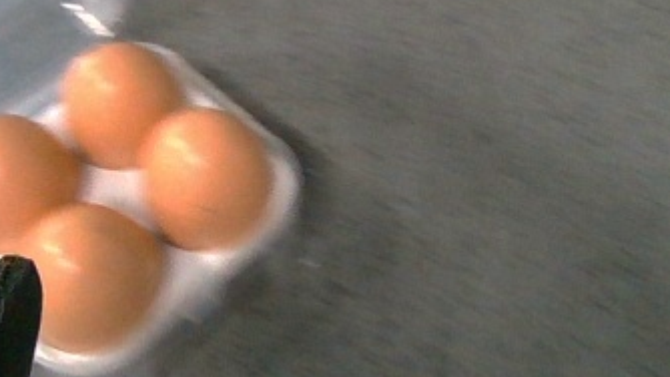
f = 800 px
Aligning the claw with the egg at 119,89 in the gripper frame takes 2.4 inches to the left and 2.2 inches down.
